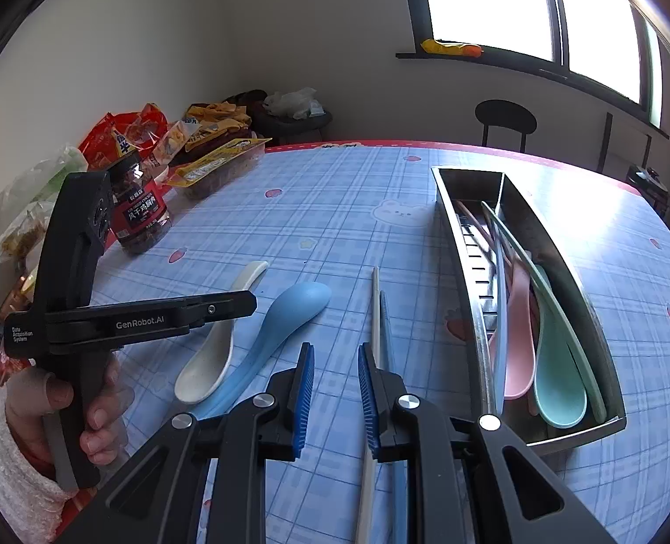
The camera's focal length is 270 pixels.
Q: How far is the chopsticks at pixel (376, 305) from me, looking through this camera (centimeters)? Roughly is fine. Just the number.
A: 20
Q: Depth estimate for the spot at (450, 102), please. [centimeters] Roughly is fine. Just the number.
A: 90
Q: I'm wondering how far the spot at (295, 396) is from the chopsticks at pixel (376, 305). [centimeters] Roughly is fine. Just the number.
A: 12
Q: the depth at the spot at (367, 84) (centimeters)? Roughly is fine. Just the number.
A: 96
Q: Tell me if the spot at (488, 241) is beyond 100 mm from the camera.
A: Yes
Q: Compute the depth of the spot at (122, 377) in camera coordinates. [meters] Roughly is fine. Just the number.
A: 0.18
